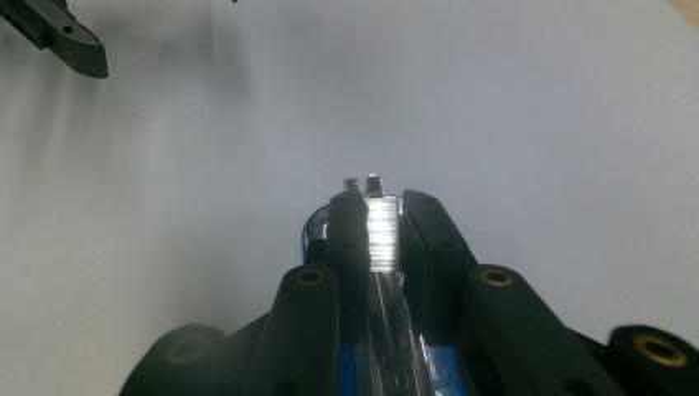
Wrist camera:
(1) Judge whether point (525, 240) lies more than 400 millimetres away from the camera.
A. Yes
B. No
Solution: B.
(2) How do point (43, 353) and point (384, 55) compare, which is closer to the camera?
A. point (384, 55)
B. point (43, 353)
Solution: B.
(3) Guess how far point (615, 175) is from the lens.
A. 184 millimetres
B. 336 millimetres
C. 613 millimetres
D. 1119 millimetres
Solution: A.
(4) What depth does the camera see point (208, 193) at?
A. 111 millimetres
B. 189 millimetres
C. 322 millimetres
Solution: B.
(5) Where along the depth axis is point (373, 164), counting from the camera?
A. 68 millimetres
B. 115 millimetres
C. 194 millimetres
D. 328 millimetres
Solution: C.
(6) Is point (259, 23) out past 100 millimetres from the camera?
A. Yes
B. No
Solution: A.
